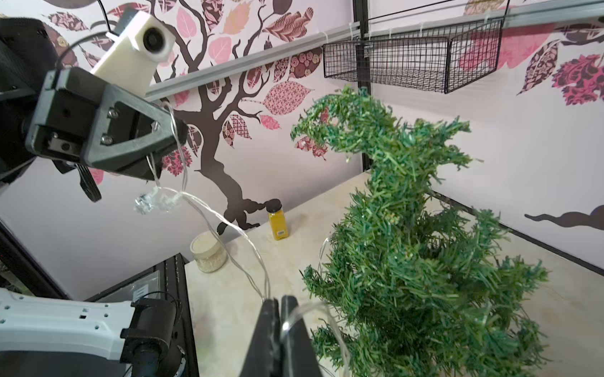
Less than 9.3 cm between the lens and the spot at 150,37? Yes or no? no
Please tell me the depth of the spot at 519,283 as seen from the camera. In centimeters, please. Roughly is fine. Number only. 24
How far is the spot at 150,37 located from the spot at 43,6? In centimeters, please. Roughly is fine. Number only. 44
